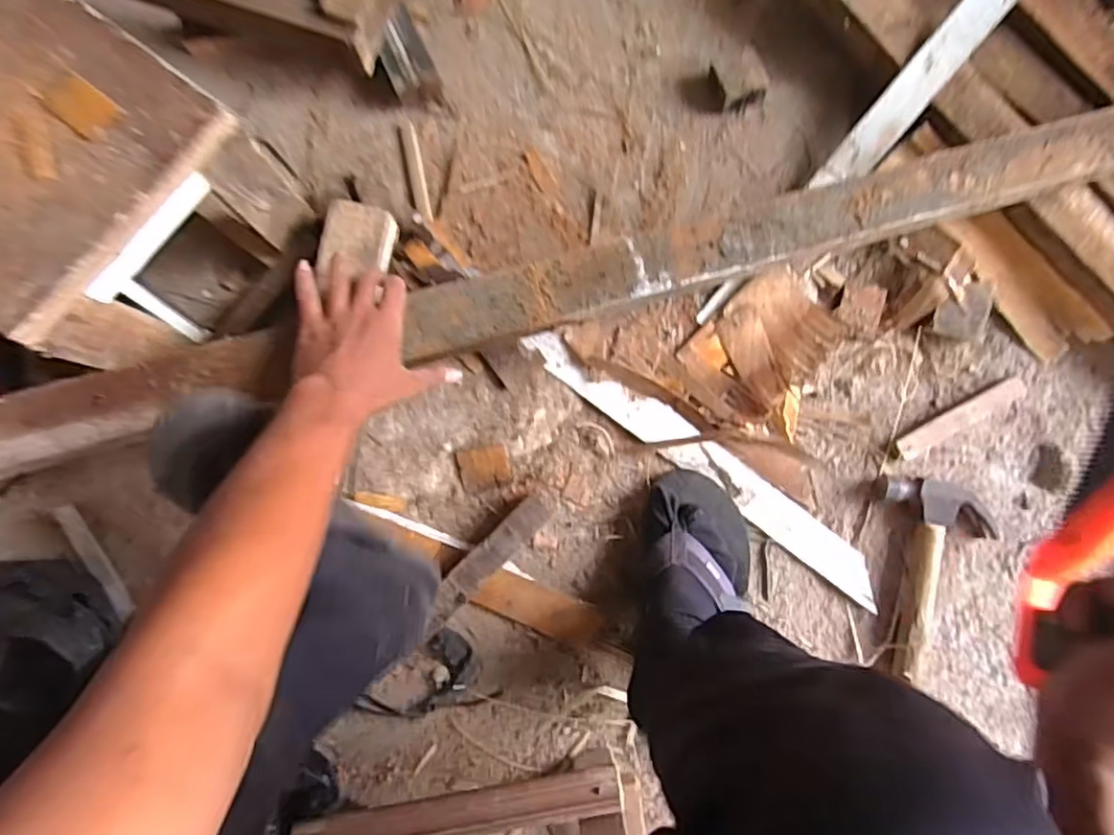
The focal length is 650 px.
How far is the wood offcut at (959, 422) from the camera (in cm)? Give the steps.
Edge pixels: (893, 453), (1025, 384)
True size: about 16.7 cm
Size in the image = sqrt((1025 - 893)^2 + (453 - 384)^2) = 149 px
Distance from the camera = focal length * true size / size in the image = 650 * 16.7 / 149 = 72.9 cm
